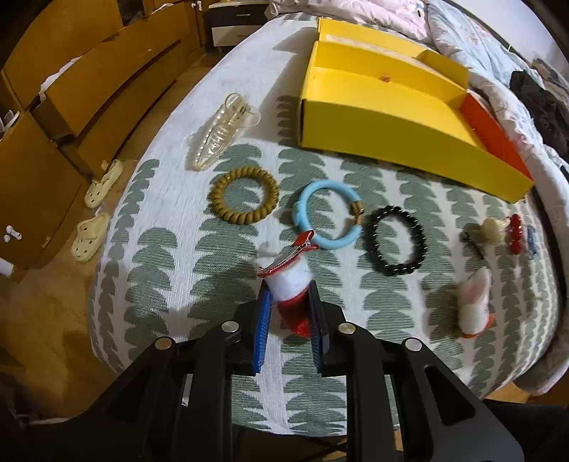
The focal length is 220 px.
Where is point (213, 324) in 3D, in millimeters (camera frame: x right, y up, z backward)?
(-48, -63, -133)

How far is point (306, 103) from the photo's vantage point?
0.530 feet

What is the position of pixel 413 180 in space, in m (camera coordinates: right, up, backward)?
(0.139, 0.056, -0.207)

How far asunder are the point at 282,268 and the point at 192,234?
9.3 centimetres

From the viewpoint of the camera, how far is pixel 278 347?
0.13 meters

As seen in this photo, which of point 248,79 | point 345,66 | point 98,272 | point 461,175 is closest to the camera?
point 98,272

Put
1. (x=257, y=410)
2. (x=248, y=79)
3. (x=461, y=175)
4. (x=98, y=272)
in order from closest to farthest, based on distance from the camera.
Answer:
(x=257, y=410), (x=98, y=272), (x=461, y=175), (x=248, y=79)

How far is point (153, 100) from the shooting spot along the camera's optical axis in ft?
2.56

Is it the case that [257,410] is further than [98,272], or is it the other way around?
[98,272]

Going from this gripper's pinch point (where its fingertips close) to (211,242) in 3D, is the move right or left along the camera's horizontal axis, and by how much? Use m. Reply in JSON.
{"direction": "left", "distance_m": 0.056}

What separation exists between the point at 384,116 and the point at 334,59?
253 mm

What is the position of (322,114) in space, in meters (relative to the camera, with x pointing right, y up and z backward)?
(0.032, 0.101, -0.169)

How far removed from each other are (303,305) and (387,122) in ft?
0.54

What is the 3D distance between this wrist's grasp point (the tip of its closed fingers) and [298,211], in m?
0.07

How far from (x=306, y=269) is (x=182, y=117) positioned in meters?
0.27

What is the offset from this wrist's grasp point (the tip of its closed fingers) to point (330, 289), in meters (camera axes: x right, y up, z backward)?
(0.033, -0.008, -0.025)

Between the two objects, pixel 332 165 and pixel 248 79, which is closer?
pixel 332 165

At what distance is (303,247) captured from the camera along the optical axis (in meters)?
0.13

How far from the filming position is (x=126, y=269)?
0.15 metres

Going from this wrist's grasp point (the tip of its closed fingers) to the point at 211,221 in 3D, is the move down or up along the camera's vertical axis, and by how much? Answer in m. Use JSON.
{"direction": "up", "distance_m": 0.043}

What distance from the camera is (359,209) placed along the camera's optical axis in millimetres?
183

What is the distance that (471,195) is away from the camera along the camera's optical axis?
0.20m

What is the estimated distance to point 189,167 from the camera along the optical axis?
201 mm

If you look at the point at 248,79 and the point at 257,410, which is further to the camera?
the point at 248,79

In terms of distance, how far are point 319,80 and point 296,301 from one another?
1.082ft

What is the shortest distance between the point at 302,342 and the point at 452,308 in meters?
0.15

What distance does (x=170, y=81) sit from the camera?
0.84 metres
